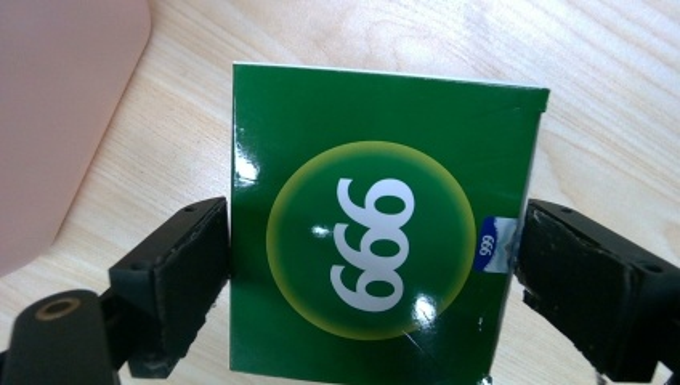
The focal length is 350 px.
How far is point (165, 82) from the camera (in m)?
0.16
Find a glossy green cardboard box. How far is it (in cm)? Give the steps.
Position in the image: (384, 156)
Opposite edges: (232, 218), (511, 239)
Size in the image = √((511 − 232)² + (239 − 218)²) = 280 px
Real size ≈ 6.8 cm
Depth = focal length × real size / size in the image = 350 × 6.8 / 280 = 8.5 cm
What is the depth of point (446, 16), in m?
0.15
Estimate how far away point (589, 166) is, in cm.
16.3
